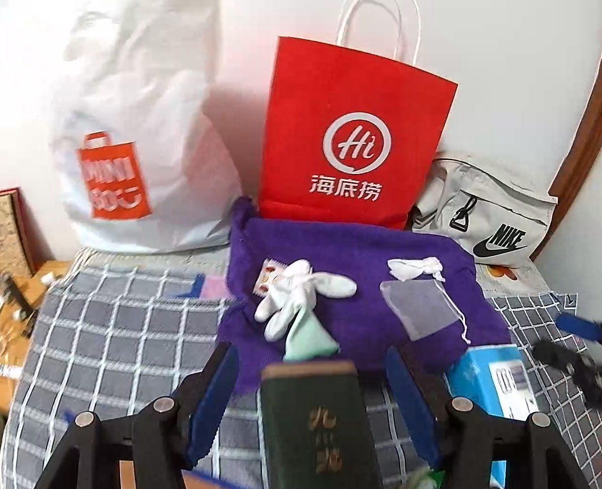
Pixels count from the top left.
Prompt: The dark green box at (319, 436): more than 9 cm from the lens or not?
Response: yes

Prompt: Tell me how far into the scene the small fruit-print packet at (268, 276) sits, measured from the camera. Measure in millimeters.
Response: 340

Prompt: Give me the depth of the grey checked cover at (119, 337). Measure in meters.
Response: 0.253

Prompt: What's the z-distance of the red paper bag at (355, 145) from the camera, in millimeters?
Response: 340

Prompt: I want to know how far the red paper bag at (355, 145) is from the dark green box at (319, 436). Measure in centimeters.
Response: 31.4

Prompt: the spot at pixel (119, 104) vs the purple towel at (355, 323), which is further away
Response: purple towel at (355, 323)

